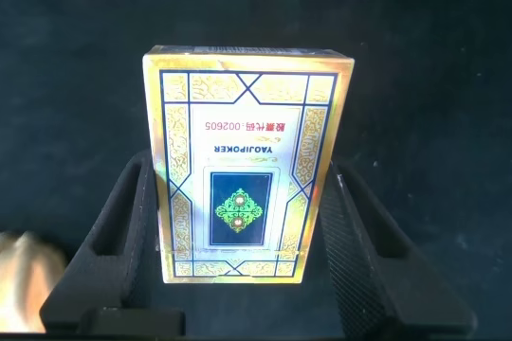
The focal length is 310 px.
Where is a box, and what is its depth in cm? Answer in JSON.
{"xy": [245, 102], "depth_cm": 10.3}
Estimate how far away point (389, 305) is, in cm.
7.5
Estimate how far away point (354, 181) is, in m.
0.11
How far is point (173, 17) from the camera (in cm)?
12.1
